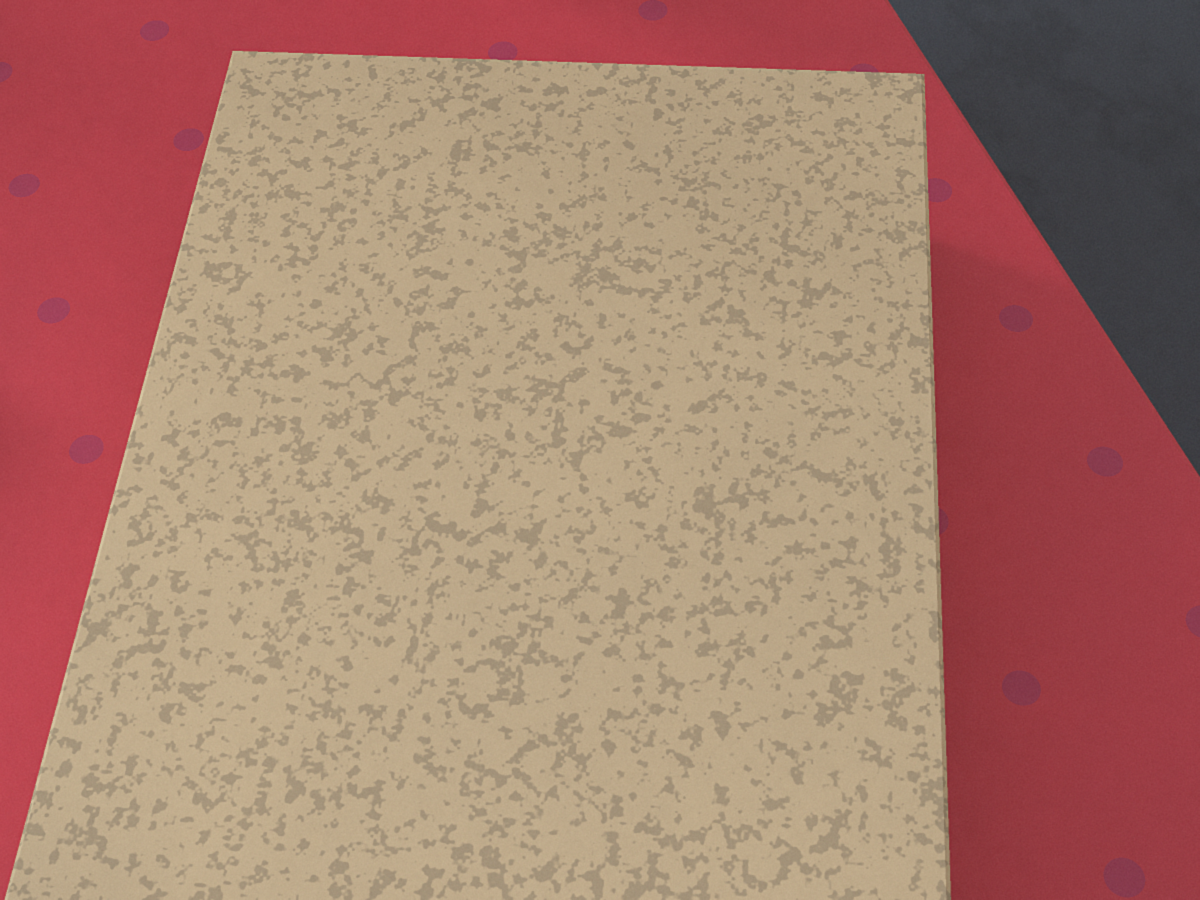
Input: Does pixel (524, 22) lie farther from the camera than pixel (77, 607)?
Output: Yes
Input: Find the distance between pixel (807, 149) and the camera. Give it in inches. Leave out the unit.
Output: 13.8
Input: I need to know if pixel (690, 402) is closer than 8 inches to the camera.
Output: No
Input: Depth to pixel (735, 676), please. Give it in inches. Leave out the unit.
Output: 11.3
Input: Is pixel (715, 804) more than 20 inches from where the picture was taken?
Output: No
